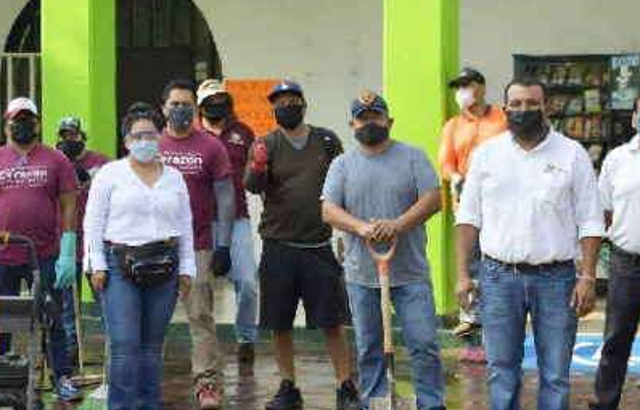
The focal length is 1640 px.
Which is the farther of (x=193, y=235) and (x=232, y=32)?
(x=232, y=32)

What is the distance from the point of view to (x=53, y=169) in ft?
34.8

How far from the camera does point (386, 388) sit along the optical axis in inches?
369

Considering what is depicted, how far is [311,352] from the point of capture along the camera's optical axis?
12677 millimetres

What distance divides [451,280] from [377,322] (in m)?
3.57

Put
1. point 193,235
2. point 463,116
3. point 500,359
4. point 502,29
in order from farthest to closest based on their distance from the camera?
point 502,29 > point 463,116 > point 193,235 > point 500,359

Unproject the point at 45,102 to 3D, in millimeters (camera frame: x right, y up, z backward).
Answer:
(-2344, 880, -13962)

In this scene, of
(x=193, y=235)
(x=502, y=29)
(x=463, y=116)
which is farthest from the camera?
(x=502, y=29)

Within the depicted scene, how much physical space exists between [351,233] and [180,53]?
8189 millimetres

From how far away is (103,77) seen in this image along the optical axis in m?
14.0

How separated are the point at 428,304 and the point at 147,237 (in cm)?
165

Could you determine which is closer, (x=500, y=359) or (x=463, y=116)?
(x=500, y=359)

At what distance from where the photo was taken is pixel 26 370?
8841 millimetres

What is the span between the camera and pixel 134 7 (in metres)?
17.4

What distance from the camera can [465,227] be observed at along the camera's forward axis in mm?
8518

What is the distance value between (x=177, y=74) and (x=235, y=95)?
831 mm

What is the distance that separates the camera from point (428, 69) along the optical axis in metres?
12.8

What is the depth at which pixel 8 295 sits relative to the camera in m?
10.6

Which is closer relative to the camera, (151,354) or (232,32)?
(151,354)

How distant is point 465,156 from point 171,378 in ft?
9.01

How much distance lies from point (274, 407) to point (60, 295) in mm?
1847

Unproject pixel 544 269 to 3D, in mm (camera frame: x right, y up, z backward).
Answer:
(1131, -324, -8268)

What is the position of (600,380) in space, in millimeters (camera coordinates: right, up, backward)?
(1570, -980, -9195)
